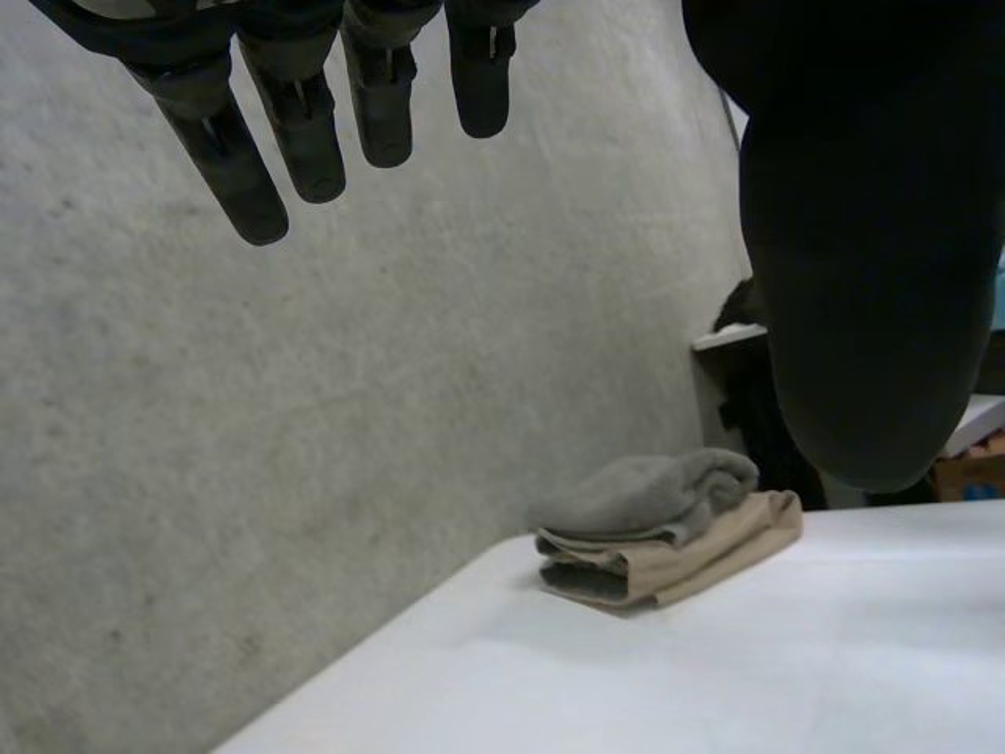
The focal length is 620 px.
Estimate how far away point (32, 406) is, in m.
0.567
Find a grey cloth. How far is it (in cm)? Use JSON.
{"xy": [665, 498], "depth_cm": 61.6}
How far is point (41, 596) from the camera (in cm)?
54.4
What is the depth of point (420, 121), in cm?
106.8
